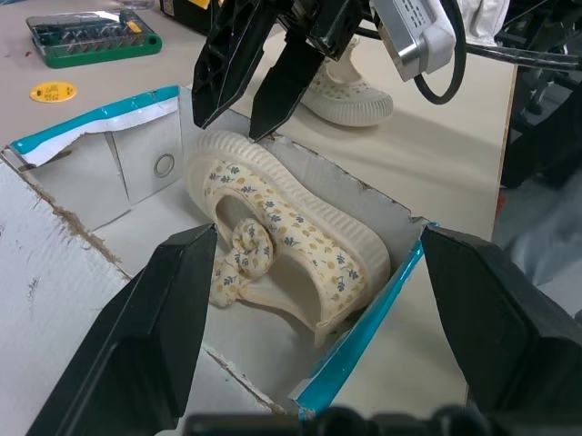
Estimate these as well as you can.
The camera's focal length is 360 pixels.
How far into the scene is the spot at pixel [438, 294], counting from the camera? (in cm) Approximately 9.4 cm
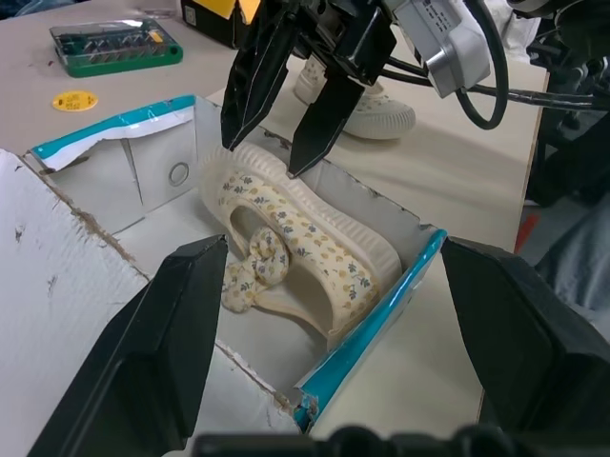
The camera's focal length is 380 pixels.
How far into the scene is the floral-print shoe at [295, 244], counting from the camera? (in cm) Approximately 22.7 cm
